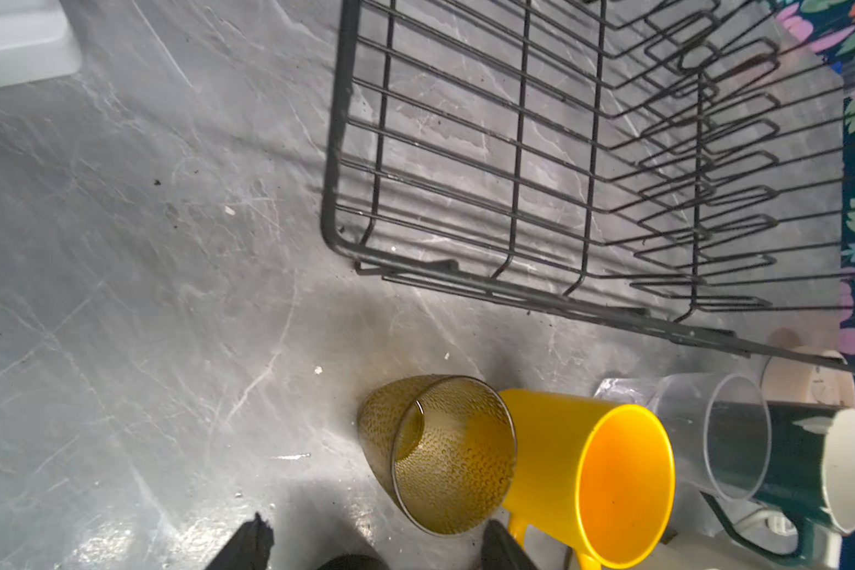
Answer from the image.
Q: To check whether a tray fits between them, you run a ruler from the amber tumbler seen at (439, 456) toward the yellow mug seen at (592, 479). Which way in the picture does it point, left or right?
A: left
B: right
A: B: right
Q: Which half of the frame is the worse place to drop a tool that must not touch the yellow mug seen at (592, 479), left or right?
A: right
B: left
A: A: right
